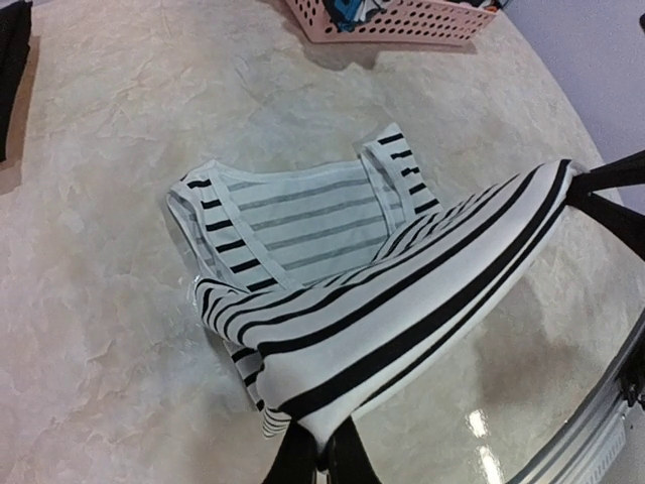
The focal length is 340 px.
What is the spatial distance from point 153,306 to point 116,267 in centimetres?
4.1

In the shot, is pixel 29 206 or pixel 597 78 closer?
pixel 29 206

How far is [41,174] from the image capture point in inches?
8.70

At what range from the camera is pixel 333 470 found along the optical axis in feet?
0.207

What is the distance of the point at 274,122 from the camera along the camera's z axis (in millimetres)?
298

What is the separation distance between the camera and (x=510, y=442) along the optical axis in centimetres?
26.1

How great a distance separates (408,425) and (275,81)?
33.6cm

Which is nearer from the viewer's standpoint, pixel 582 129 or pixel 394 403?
pixel 394 403

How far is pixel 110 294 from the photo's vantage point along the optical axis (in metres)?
0.214

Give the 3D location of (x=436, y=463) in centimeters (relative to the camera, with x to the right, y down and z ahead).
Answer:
(10.0, 19.3, 23.8)

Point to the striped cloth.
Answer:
[403,313]

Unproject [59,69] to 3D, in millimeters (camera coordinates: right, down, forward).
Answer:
(-267, -172, 253)

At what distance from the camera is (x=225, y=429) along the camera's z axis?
0.208 metres

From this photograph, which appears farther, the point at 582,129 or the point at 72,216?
the point at 582,129

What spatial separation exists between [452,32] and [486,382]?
1.432 ft

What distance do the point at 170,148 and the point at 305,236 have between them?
5.33 inches

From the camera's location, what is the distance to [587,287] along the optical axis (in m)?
0.360

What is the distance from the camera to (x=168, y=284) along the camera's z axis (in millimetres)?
230
